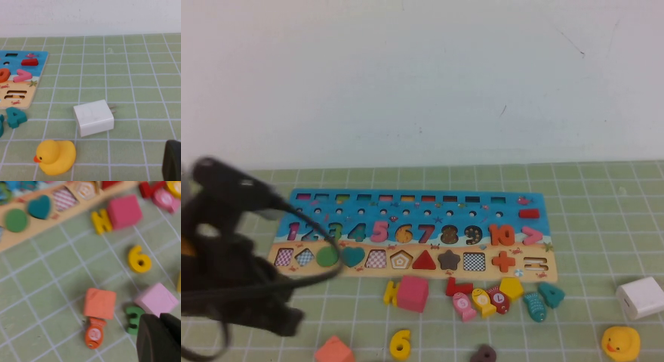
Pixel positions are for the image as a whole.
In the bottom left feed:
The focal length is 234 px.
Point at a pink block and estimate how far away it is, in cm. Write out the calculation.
Pixel: (156, 298)
Opposite edges: (146, 312), (168, 290)
Apparent span = sqrt((168 - 146)**2 + (312 - 290)**2) = 31 px
True span ~ 4.1 cm
Distance = focal length * true span / apparent span = 234 * 4.1 / 31 = 30.9 cm
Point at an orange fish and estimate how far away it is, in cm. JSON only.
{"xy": [95, 337], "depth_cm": 31.7}
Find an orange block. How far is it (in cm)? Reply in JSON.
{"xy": [100, 303], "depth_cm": 30.3}
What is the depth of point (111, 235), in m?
0.37
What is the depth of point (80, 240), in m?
0.36
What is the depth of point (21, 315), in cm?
33.3
